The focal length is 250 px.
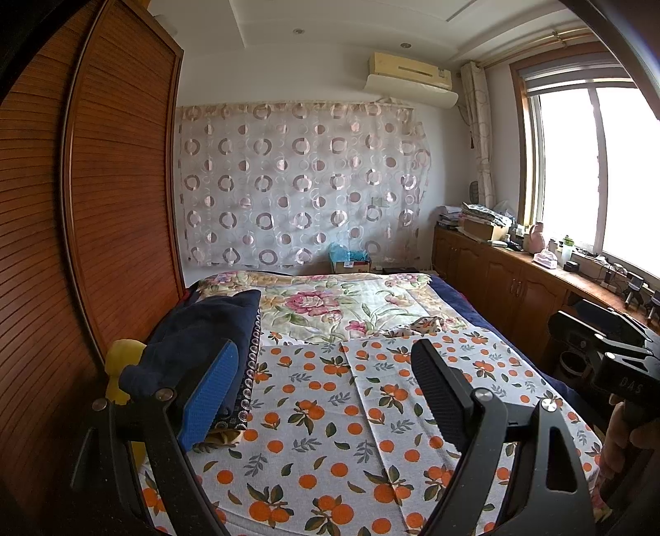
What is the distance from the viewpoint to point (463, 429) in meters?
0.06

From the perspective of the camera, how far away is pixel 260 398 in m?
0.35

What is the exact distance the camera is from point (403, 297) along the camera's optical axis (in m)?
1.25

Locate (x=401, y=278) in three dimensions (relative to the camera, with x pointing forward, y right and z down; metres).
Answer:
(1.499, 0.470, 0.001)

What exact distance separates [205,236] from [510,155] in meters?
2.74

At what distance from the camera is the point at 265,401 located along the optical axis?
1.139 ft

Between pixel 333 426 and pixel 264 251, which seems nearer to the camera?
pixel 333 426

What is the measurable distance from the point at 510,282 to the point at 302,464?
166.9 centimetres

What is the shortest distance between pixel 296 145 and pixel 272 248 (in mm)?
891

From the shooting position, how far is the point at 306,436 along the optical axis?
11.49 inches

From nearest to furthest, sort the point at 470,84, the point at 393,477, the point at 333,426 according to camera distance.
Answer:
the point at 393,477 → the point at 333,426 → the point at 470,84

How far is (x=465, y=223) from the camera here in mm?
1795

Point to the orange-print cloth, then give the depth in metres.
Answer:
[330,433], 0.297 metres

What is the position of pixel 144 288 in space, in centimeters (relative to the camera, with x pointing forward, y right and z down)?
(86.0, -73.3, 4.3)

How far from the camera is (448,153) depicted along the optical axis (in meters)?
2.01

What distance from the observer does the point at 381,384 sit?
1.275 feet

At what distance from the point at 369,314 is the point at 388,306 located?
129 millimetres
